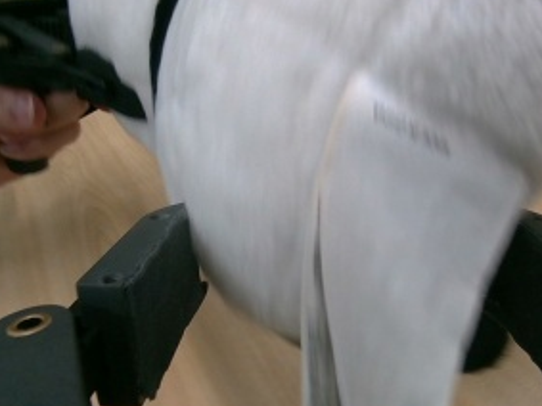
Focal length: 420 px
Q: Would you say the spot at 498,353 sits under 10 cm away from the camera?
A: No.
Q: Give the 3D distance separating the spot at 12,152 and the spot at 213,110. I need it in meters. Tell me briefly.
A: Measured point to point, the spot at 12,152 and the spot at 213,110 are 0.190 m apart.
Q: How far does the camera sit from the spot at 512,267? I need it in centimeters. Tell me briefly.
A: From the viewpoint of this photo, the spot at 512,267 is 8.2 cm away.
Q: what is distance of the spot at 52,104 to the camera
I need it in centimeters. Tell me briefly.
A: The z-distance from the camera to the spot at 52,104 is 22.9 cm.
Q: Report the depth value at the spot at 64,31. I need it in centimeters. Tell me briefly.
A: The spot at 64,31 lies at roughly 22.2 cm from the camera.
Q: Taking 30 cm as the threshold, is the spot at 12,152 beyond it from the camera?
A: No.
